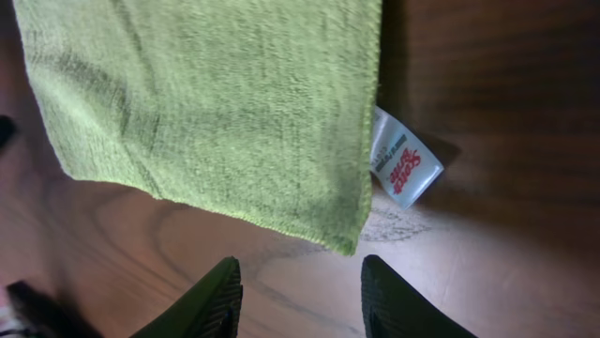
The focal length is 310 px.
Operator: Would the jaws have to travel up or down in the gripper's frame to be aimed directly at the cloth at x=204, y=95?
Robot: Move up.
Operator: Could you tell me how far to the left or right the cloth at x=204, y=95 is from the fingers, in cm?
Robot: It comes to 5 cm left.
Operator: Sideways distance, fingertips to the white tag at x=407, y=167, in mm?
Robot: Roughly 38 mm right.
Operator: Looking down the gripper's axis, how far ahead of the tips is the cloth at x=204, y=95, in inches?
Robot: It's 3 in.
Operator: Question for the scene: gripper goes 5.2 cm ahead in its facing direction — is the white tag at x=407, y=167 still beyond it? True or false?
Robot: False.
